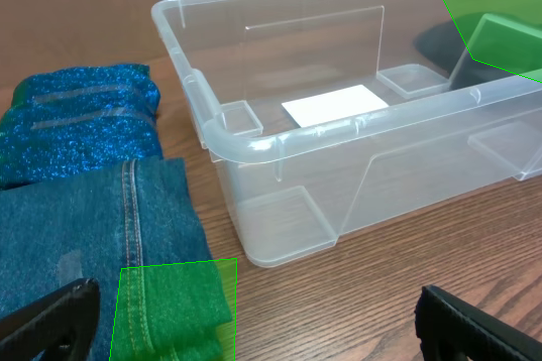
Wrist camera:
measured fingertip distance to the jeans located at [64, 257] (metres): 0.163
